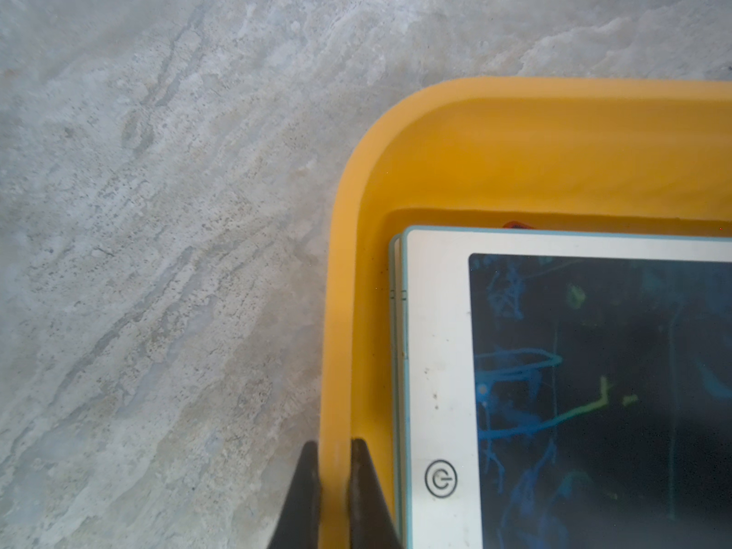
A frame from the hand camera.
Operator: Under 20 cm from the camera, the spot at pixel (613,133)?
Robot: yes
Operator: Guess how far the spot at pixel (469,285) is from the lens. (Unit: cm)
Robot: 13.3 cm
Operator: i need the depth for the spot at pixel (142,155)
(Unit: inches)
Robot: 6.1 in
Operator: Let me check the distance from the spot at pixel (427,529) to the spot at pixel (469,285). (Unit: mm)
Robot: 91 mm
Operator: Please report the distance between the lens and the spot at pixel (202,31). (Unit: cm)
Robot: 17.1 cm
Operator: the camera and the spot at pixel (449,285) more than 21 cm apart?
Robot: no
